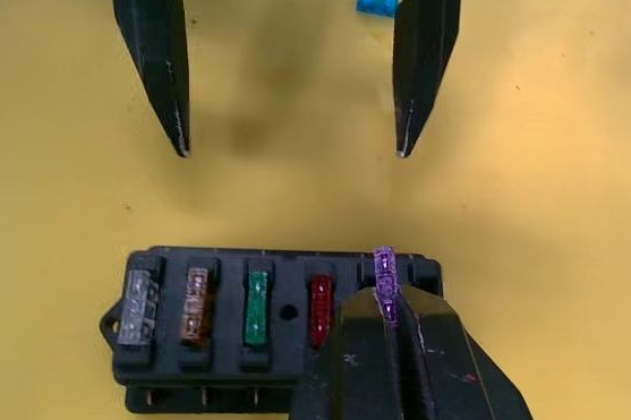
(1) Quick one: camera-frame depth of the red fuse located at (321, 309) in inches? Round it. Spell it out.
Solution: Five inches.
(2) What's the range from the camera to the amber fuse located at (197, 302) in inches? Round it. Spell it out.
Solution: Four inches.
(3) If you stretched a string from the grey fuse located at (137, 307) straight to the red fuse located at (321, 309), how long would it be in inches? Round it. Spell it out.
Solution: Two inches.
